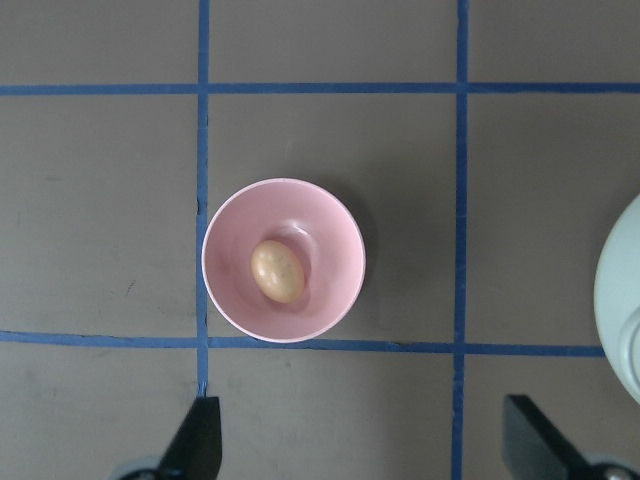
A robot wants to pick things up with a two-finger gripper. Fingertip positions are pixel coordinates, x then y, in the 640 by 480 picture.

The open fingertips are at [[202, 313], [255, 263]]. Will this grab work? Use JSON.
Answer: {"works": true}

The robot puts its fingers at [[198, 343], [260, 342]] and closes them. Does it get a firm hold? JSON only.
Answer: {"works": false, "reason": "finger_hits_object"}

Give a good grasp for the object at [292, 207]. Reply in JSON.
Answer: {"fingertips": [[251, 178], [286, 255]]}

